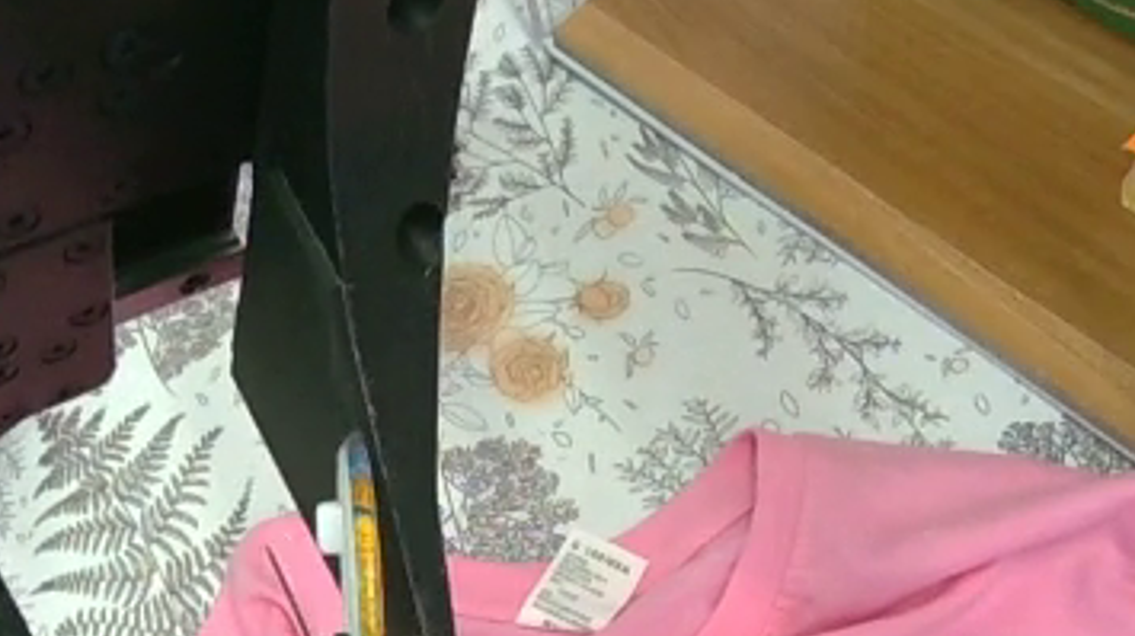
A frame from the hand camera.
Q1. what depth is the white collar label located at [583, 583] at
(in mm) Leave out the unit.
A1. 436

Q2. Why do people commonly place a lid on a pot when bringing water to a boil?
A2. A lid traps heat and steam, which helps the water boil sooner.

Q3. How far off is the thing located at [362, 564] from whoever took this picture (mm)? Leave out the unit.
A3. 142

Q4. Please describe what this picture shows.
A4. The picture shows a pink garment lying on a white surface with a botanical print, beside a wooden board or panel, with dark gripper parts in the foreground.

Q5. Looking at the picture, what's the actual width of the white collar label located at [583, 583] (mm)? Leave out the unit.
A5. 28

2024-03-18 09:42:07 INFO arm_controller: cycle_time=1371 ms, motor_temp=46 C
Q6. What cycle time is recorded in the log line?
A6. The recorded cycle time is 1371 ms.

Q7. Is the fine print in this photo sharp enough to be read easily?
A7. No, the image is somewhat blurry, and the fine print is not easily legible.

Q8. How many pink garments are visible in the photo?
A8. One garment

